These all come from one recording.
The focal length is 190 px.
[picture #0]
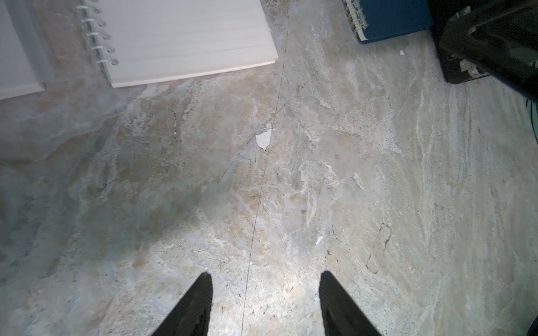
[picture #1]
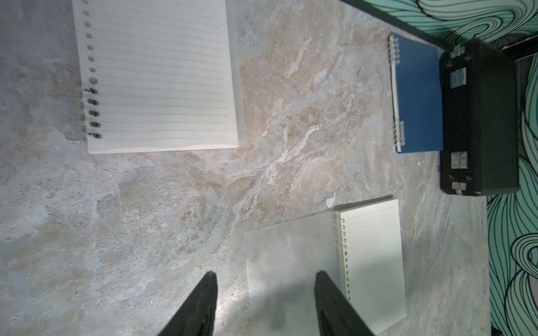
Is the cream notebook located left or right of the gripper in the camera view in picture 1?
Right
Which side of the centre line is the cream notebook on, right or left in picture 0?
Left
